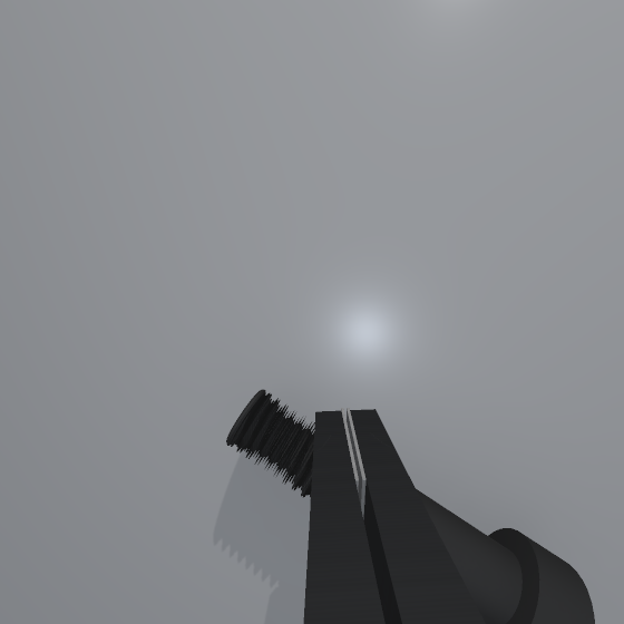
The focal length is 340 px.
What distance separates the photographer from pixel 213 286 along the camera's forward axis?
122 millimetres

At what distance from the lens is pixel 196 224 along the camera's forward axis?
0.405 ft

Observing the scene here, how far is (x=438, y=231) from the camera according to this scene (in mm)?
111

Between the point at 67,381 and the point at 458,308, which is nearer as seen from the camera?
the point at 458,308

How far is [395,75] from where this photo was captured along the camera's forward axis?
0.371 ft

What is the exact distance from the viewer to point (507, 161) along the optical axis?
0.108 m

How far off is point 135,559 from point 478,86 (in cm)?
20.5

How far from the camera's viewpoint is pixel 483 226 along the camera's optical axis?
4.28 inches

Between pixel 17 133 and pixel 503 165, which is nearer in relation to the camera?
pixel 503 165

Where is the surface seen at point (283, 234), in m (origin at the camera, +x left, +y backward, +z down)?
(0.010, -0.119, -0.027)

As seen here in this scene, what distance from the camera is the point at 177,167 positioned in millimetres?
125

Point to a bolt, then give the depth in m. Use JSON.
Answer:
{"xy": [481, 562], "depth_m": 0.087}

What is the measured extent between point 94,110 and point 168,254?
0.064 metres

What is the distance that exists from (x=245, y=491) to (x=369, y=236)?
3.92 inches

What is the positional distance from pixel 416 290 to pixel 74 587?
0.171 m

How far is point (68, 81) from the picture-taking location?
5.19 inches

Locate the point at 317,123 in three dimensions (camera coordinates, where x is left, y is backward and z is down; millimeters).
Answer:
(-2, -117, -65)
